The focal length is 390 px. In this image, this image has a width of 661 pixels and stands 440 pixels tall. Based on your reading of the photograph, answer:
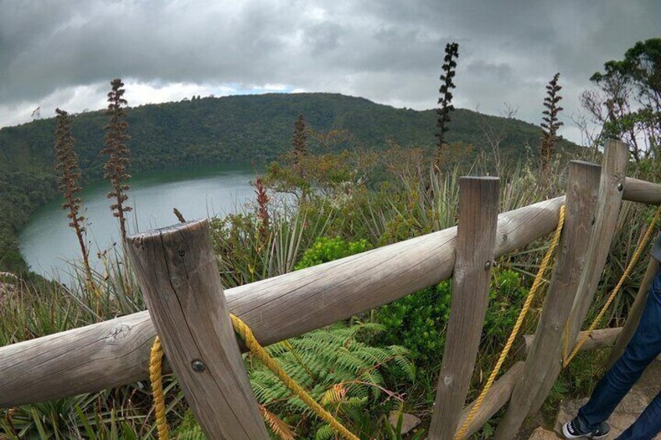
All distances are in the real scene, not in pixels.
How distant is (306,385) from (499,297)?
1.69 meters

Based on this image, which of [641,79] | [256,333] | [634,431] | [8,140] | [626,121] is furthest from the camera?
[8,140]

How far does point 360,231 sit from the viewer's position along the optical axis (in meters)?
4.54

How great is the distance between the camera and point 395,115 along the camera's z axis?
119 ft

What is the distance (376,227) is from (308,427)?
8.12 ft

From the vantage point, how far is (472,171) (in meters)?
5.11

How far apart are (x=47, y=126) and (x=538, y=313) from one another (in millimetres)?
52349

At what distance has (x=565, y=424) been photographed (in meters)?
2.48

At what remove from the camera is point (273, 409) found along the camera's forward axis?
2.14m

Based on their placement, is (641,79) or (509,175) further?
(641,79)

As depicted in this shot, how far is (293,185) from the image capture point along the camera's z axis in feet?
35.9

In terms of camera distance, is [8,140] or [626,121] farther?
[8,140]

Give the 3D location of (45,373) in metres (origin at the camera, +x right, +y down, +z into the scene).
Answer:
(-0.59, 0.32, 0.82)

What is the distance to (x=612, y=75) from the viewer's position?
14.0 metres

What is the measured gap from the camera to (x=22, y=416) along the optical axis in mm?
2379

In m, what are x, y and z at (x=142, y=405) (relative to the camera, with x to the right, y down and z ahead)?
(-1.29, 1.28, 2.71)

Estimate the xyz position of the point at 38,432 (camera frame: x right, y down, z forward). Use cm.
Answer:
(-176, 128, 237)

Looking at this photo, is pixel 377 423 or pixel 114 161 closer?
pixel 377 423

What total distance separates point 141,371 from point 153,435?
193 cm

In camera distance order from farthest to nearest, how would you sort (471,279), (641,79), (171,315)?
(641,79) > (471,279) > (171,315)

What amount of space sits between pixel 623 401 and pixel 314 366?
7.66 feet

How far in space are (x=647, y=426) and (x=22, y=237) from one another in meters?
30.3

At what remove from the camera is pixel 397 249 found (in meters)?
1.25
